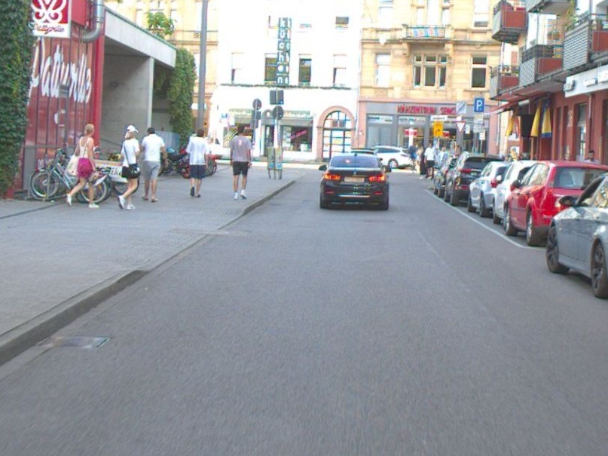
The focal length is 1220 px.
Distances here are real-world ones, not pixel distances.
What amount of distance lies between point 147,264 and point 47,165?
1580cm

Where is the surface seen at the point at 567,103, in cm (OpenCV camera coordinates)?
(981, -441, 4455)

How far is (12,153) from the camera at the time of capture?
27.0 metres

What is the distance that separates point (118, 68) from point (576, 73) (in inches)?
684

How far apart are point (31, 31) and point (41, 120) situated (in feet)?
10.5

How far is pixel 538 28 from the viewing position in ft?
167

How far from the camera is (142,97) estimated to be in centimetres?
4519

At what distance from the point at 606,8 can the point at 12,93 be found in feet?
69.9

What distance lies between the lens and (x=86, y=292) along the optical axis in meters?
12.0

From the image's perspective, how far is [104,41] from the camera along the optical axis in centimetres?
3646

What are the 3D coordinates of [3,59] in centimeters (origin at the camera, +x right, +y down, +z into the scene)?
(-648, -350, 2670)

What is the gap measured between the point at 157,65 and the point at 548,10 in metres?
16.3

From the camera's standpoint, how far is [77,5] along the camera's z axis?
3290 cm

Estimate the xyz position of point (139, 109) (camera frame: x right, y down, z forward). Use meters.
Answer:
(-6.05, -4.15, 45.18)

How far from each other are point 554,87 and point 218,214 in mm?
22348

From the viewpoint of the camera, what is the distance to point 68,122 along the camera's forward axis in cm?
3290

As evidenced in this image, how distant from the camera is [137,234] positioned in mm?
20231

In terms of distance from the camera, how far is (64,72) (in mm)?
32055
